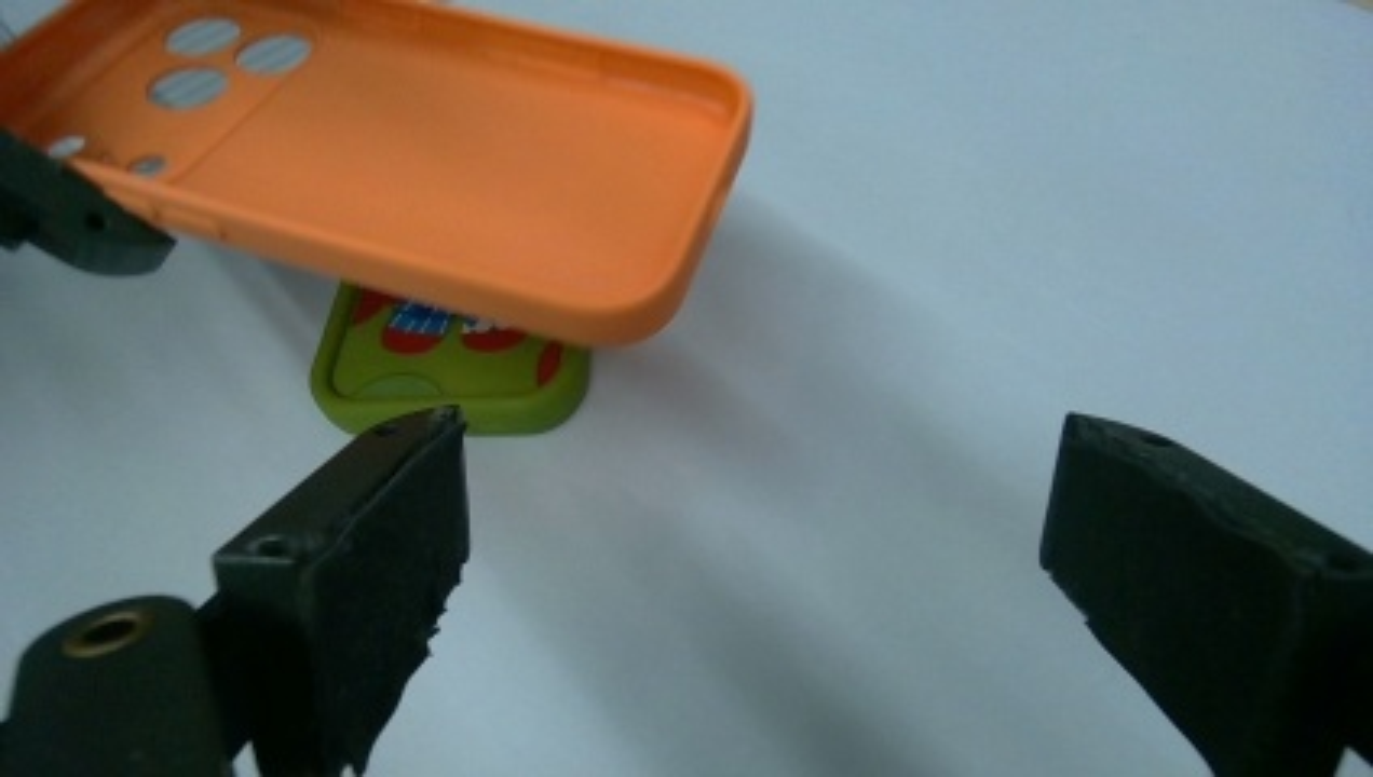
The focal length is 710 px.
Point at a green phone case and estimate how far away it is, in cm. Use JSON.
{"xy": [454, 380], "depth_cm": 18.9}
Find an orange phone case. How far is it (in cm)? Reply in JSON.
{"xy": [438, 166], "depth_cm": 14.7}
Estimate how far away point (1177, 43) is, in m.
0.253
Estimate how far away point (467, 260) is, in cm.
13.3
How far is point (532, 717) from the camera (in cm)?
15.5
